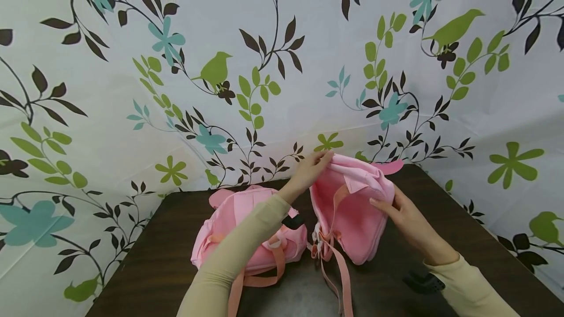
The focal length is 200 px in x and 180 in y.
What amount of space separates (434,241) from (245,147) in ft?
1.66

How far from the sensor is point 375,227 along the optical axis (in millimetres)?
407

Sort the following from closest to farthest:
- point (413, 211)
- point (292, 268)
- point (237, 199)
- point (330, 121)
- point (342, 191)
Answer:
1. point (413, 211)
2. point (342, 191)
3. point (292, 268)
4. point (330, 121)
5. point (237, 199)

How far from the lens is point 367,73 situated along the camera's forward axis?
515 millimetres

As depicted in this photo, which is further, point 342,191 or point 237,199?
point 237,199

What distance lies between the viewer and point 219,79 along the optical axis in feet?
1.61

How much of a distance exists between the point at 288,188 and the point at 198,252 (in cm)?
31.1

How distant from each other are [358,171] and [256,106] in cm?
31.9

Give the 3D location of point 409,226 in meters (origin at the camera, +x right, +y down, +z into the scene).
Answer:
(0.207, 0.126, 0.335)

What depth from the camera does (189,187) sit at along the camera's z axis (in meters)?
0.80

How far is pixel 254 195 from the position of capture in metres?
0.68

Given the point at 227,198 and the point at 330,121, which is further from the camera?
the point at 227,198

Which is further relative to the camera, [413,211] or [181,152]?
[181,152]

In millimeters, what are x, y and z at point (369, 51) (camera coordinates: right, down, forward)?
(203, -285, 483)

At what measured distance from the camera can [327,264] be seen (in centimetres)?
46.3

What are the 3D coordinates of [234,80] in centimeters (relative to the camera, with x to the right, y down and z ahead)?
(-12.2, -21.1, 49.3)

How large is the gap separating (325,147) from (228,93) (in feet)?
1.17

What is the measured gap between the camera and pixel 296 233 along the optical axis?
53.0cm

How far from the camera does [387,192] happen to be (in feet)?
1.22

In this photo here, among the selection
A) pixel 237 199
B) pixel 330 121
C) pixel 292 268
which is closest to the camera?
pixel 292 268

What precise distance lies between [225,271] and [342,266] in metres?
0.20

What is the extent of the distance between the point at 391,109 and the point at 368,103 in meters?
0.09

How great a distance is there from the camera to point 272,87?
508 mm
